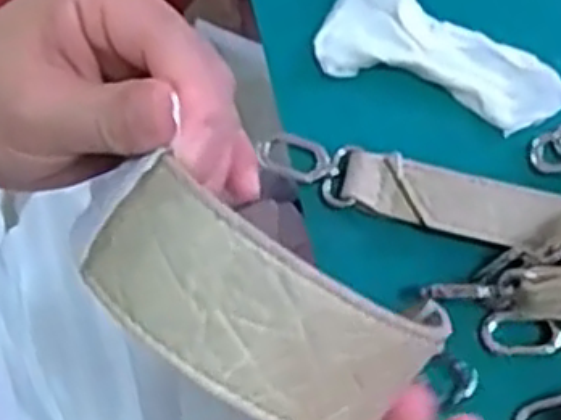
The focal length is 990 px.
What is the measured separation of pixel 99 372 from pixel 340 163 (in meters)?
0.192

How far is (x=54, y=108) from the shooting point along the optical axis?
276mm

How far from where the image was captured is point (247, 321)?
239 mm

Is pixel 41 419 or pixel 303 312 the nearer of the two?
pixel 303 312

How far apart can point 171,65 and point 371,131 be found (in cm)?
15.5

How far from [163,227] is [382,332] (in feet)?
0.201

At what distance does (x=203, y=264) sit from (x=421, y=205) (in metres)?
0.158

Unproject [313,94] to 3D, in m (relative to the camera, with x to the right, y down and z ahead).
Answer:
(0.013, -0.047, 0.406)

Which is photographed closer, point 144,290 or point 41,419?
point 144,290

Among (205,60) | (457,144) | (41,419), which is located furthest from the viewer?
(41,419)

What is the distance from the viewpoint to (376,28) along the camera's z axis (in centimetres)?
40.3

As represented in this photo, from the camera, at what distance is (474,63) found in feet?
1.314

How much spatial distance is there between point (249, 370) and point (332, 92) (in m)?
0.188

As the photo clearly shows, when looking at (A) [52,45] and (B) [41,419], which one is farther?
(B) [41,419]

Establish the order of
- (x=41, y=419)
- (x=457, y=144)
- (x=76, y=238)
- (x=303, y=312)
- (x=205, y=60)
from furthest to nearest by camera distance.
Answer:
(x=76, y=238)
(x=41, y=419)
(x=457, y=144)
(x=205, y=60)
(x=303, y=312)

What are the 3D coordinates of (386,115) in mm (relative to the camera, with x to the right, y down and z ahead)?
(43, -38, 403)

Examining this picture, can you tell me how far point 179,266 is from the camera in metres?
0.242

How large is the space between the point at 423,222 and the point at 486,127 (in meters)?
0.049

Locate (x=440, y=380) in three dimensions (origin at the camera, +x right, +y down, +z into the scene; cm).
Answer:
(6.0, 6.4, 36.9)

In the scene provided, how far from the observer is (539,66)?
0.395 m

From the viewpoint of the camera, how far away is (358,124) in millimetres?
404

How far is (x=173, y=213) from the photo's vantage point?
246 millimetres

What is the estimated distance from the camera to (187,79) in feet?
0.858
